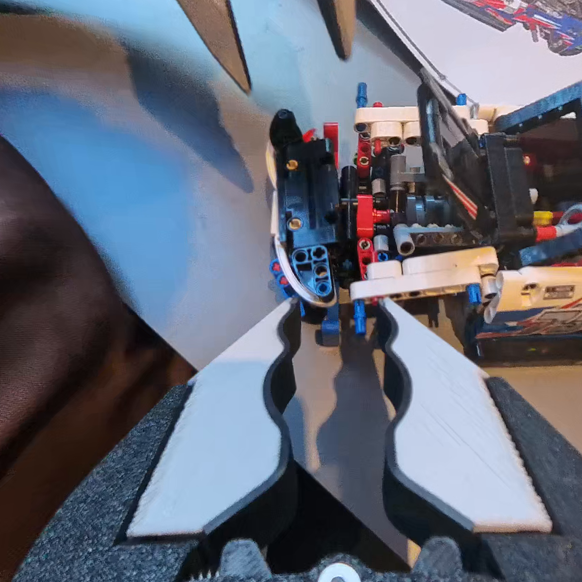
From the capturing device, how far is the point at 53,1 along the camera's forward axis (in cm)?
30.7

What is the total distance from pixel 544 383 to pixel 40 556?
0.652ft

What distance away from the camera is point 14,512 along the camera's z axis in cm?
14.0

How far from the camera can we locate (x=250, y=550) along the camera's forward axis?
55 mm

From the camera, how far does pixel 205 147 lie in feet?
0.816

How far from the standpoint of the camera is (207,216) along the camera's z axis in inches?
9.01

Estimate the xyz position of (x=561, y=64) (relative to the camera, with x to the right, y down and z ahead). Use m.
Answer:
(0.179, -0.145, 0.250)

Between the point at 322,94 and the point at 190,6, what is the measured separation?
12.1 cm

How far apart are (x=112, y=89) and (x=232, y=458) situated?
0.268 m

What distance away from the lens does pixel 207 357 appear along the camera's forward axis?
7.65 inches

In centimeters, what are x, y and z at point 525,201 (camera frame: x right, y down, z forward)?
(10.0, -3.7, 15.5)

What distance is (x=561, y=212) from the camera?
178 millimetres

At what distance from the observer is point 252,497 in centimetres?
6.4

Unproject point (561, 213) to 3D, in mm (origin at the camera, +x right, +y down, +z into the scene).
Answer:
(134, -37, 178)

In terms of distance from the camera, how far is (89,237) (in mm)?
229
